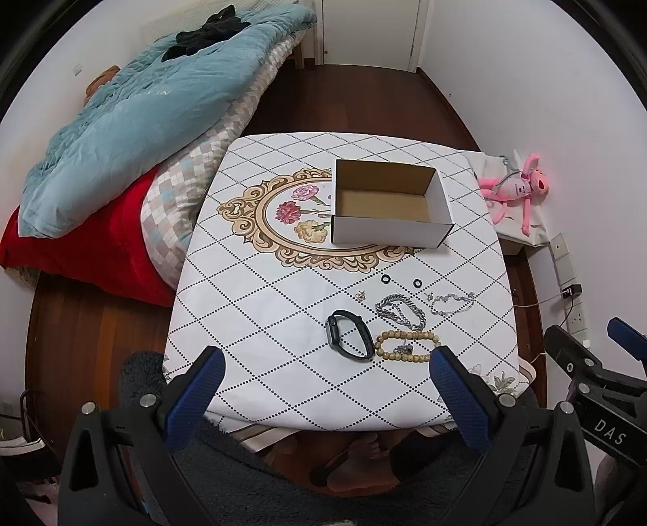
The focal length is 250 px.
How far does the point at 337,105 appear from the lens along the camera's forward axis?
1285mm

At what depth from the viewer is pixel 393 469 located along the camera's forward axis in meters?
0.379

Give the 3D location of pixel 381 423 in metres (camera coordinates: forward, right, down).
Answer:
(0.277, 0.072, 0.193)

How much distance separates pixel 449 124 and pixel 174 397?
1781 mm

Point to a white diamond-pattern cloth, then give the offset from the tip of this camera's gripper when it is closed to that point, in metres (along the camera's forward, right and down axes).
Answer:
(283, 324), offset (0.201, -0.058, 0.033)

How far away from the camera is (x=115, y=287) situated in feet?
1.757

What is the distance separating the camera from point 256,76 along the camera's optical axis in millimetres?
657

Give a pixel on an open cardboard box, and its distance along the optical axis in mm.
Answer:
(388, 202), 411 mm

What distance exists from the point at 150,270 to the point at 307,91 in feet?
5.235

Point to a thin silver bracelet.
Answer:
(451, 304)

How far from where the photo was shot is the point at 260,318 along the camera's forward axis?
1.095 ft

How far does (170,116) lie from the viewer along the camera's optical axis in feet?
1.205

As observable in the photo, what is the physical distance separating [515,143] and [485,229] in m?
0.790

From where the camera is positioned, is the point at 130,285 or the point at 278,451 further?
the point at 278,451

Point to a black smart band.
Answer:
(350, 334)

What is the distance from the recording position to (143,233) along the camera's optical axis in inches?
15.06

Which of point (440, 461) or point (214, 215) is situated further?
point (214, 215)

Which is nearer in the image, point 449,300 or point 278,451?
point 449,300

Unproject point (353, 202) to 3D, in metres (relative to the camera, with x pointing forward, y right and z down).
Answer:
(0.411, 0.046, -0.125)

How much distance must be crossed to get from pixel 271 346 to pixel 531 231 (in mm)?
941

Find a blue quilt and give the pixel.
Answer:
[134, 105]

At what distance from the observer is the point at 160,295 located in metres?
0.518

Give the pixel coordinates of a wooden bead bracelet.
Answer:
(407,345)
